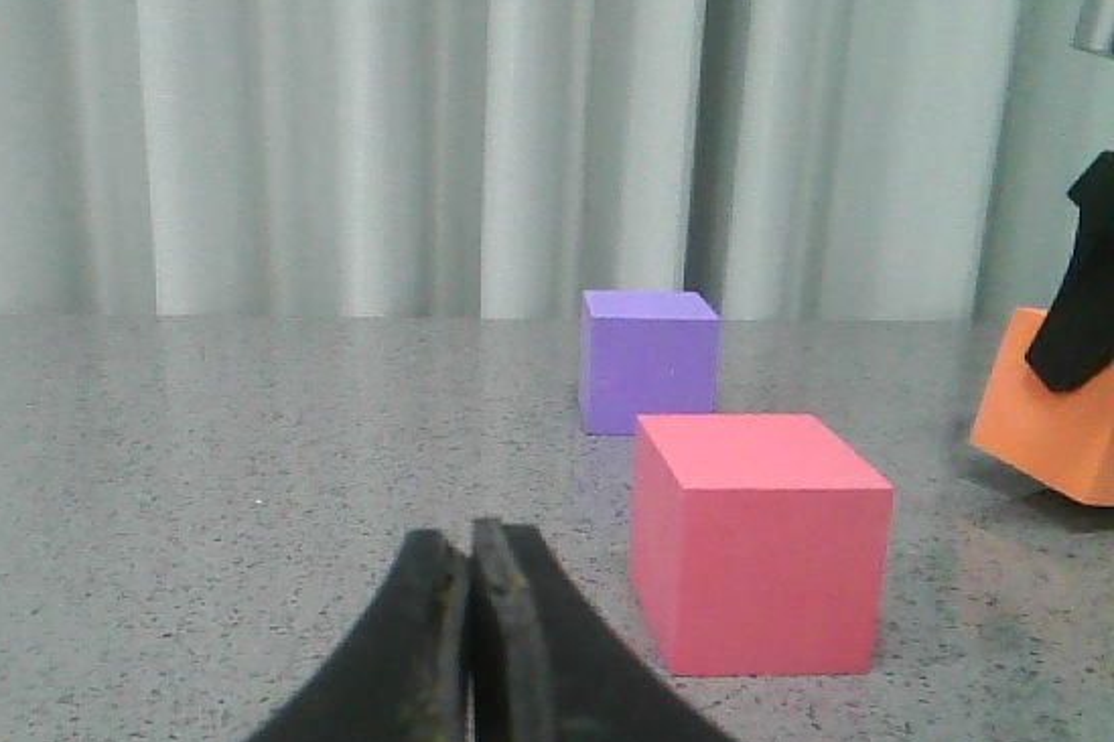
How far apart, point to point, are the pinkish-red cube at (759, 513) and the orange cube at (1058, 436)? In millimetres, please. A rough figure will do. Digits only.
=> 188
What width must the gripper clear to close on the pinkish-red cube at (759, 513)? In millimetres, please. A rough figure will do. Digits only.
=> 80
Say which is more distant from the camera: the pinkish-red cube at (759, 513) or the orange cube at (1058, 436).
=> orange cube
